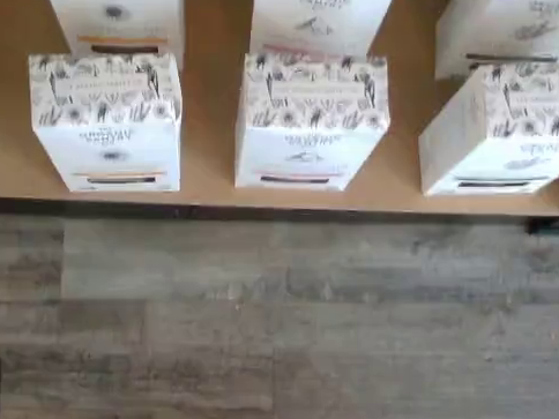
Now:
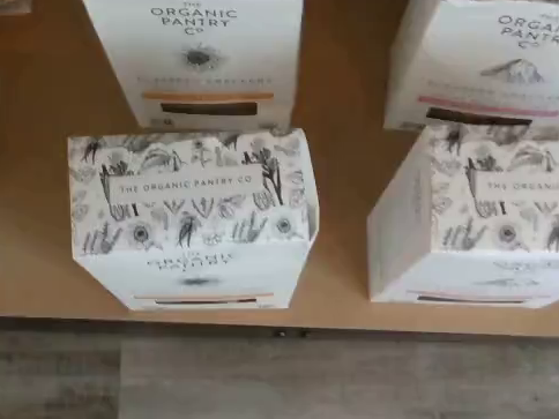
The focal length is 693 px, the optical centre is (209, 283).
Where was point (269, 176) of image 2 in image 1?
[151, 80]
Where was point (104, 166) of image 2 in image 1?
[51, 72]
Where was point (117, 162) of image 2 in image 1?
[59, 70]
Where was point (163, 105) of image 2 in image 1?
[93, 46]
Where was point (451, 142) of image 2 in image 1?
[258, 63]
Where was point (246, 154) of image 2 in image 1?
[138, 66]
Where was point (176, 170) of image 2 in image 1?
[95, 75]
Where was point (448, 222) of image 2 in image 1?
[256, 110]
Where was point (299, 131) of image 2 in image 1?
[171, 55]
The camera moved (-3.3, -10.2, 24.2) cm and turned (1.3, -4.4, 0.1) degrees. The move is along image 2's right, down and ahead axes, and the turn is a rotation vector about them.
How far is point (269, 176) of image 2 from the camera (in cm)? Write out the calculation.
Same point in image 1: (151, 80)
Lens distortion: small
Corrected for the turn = (151, 80) rotated by (-1.3, 4.4, -0.1) degrees = (204, 98)
Shift in y = 98 - 176 = -78 px
Pixels from centre = 98 - 283 = -185 px
Depth = (focal length * move down - pixels from centre * move ahead) / shift = (693 * (-10.2) - (-185) * 24.2) / (-78) = (-7068.6 - (-4477)) / (-78) = -2591.6 / (-78) = 33.2 cm
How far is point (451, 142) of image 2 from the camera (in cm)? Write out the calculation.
Same point in image 1: (258, 63)
Lens distortion: small
Corrected for the turn = (258, 63) rotated by (-1.3, 4.4, -0.1) degrees = (311, 78)
Shift in x = 311 - 451 = -140 px
Pixels from centre = 311 - 209 = 102 px
Depth = (focal length * move right - pixels from centre * move ahead) / shift = (693 * (-3.3) - 102 * 24.2) / (-140) = (-2286.9 - 2468.4) / (-140) = -4755.3 / (-140) = 34.0 cm
